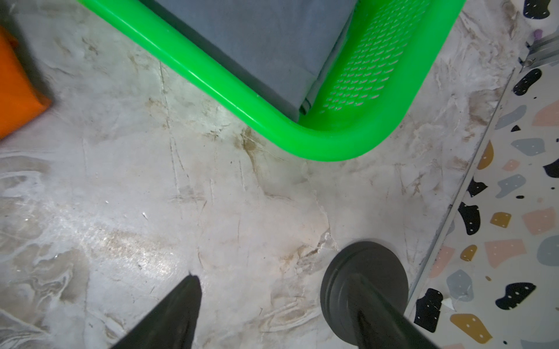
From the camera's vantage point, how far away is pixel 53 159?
16.9 cm

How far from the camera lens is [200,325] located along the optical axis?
200 mm

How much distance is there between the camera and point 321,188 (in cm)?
22.6

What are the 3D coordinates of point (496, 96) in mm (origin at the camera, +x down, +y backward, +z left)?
(-104, -284, -322)

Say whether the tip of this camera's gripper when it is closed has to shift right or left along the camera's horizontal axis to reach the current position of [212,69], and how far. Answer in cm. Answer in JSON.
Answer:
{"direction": "left", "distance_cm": 3.4}

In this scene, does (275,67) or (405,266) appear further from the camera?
(405,266)

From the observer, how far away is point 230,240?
0.204 m

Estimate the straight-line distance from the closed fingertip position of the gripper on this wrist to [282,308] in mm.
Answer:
154

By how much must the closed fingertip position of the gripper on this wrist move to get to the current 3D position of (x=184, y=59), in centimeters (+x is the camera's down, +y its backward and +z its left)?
(-10.5, -0.6, 4.8)

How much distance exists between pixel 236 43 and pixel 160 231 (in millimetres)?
169

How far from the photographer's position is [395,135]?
247mm

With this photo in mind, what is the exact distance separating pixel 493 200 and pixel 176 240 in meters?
0.447

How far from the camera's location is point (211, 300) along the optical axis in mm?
202

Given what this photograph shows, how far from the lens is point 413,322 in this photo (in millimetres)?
311

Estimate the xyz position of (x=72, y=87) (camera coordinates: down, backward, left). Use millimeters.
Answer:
(-70, -170, 177)

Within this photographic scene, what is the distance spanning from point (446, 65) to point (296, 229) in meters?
0.286

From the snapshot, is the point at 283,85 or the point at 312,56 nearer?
the point at 283,85

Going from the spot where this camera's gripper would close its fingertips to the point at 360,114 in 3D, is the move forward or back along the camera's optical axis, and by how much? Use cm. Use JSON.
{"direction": "forward", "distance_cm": 4.5}

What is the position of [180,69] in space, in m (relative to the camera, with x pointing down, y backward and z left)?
(-0.051, -0.103, 0.050)

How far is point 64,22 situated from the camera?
168 millimetres

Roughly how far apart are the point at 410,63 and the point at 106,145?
0.254 metres

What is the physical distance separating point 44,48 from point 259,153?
200 mm

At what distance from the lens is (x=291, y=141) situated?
0.384 feet

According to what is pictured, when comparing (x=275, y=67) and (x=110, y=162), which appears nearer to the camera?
(x=275, y=67)

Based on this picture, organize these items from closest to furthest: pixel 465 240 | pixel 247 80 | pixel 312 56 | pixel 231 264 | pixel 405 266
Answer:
1. pixel 247 80
2. pixel 312 56
3. pixel 231 264
4. pixel 405 266
5. pixel 465 240

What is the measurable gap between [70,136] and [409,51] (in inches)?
11.05

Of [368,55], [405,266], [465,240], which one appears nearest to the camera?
[368,55]
